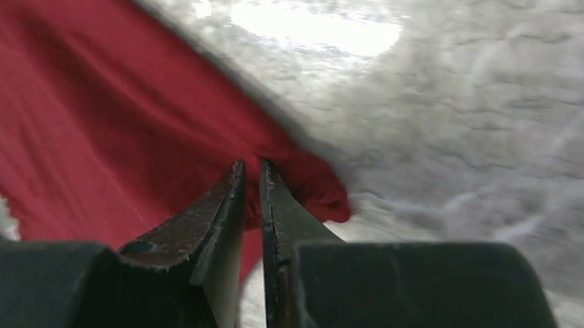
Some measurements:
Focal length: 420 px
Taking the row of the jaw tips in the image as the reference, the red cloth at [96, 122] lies above it.
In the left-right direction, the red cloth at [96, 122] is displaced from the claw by 80 mm left.
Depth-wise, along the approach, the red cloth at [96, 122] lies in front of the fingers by 50 mm.
